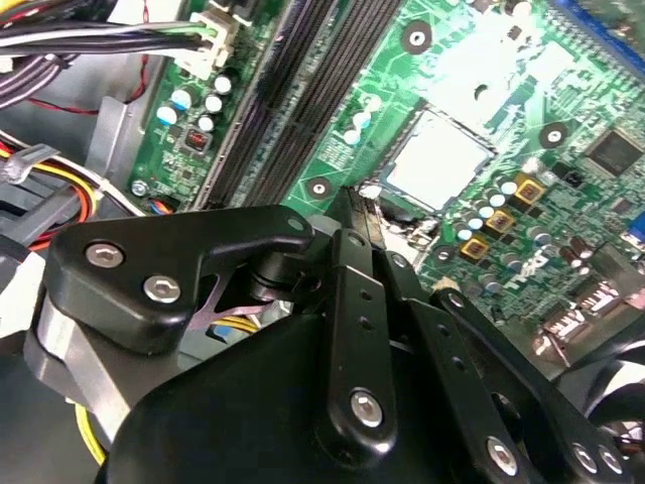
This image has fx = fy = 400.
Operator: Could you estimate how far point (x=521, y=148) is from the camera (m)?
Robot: 0.178 m
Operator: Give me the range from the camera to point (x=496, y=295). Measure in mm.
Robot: 225 mm
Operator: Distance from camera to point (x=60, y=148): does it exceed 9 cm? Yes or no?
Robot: Yes
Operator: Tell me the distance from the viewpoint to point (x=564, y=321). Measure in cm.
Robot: 22.7 cm
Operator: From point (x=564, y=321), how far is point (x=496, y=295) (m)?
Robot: 0.044 m
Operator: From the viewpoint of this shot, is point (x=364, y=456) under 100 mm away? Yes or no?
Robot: Yes
